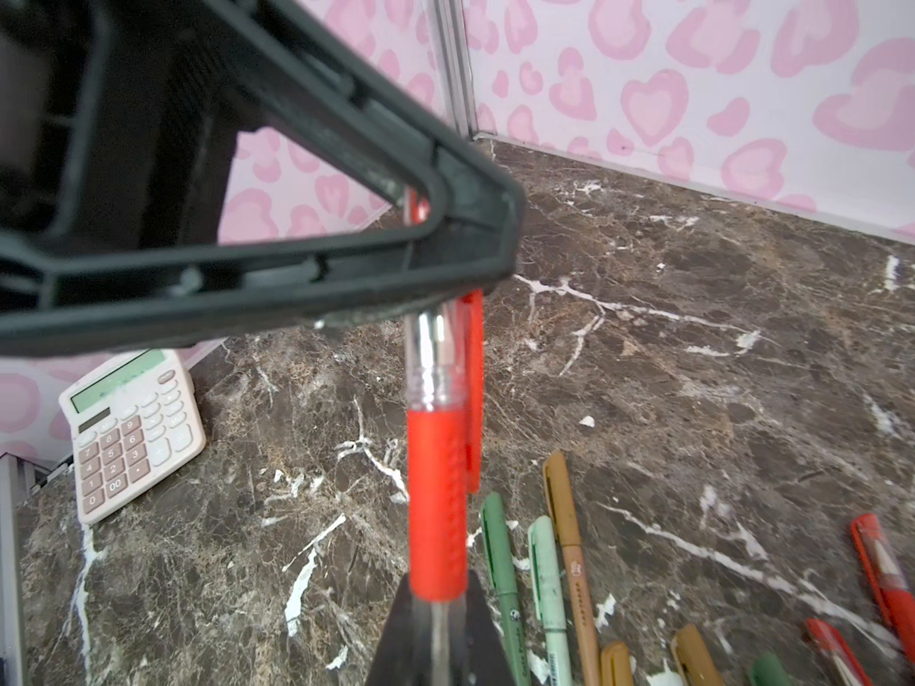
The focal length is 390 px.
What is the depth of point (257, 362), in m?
0.421
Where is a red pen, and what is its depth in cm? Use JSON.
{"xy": [886, 582], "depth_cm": 20.4}
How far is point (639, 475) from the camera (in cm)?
26.8
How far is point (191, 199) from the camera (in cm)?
7.4
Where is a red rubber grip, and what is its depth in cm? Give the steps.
Pixel: (440, 584)
Edges: (408, 505), (466, 505)
Span in the image = 466 - 408 = 58 px
Real span ≈ 1.0 cm
Distance from the camera = focal length * real span / span in the image = 390 * 1.0 / 58 = 6.7 cm
